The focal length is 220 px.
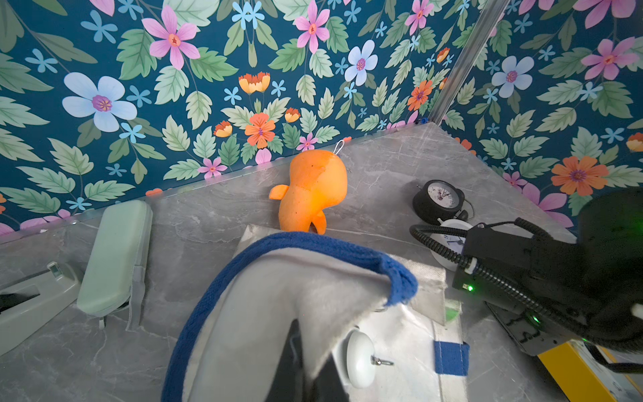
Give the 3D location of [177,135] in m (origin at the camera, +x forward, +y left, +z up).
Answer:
(0.433, 0.258, 0.120)

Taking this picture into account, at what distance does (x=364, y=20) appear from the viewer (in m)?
0.433

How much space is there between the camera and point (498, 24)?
530mm

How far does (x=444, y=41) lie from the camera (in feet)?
1.803

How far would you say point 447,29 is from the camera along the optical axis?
20.79 inches

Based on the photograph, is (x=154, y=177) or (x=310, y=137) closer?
(x=154, y=177)

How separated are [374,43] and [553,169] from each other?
19.58 inches

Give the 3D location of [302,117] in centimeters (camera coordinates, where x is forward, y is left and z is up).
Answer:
(52.4, 2.2, 18.6)

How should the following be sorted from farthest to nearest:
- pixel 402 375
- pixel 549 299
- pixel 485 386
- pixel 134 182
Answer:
1. pixel 134 182
2. pixel 485 386
3. pixel 402 375
4. pixel 549 299

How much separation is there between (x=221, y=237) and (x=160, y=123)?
0.222 metres

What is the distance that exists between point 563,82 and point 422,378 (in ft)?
2.017

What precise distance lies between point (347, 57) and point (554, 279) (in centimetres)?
46.5

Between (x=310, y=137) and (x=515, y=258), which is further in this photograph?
(x=310, y=137)

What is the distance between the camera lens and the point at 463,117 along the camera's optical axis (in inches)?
25.96

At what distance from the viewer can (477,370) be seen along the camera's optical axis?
330 mm

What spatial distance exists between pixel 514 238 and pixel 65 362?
1.861 feet

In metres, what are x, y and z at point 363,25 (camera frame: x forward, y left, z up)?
(0.440, -0.103, 0.325)

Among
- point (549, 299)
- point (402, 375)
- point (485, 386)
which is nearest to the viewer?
point (549, 299)

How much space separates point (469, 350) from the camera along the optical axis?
0.346 meters

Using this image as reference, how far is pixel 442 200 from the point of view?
0.461 meters

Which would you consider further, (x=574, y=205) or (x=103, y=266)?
(x=574, y=205)

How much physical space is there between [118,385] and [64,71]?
40.5cm

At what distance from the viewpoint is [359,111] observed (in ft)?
1.922
